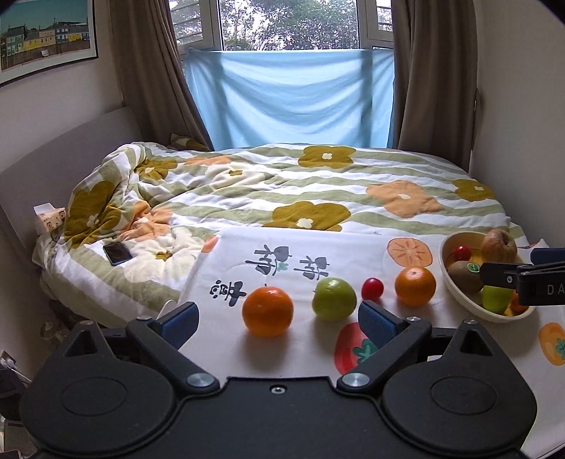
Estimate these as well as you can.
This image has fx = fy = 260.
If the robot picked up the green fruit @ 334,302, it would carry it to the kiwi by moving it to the right in the frame.
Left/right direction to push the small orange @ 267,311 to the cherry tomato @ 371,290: right.
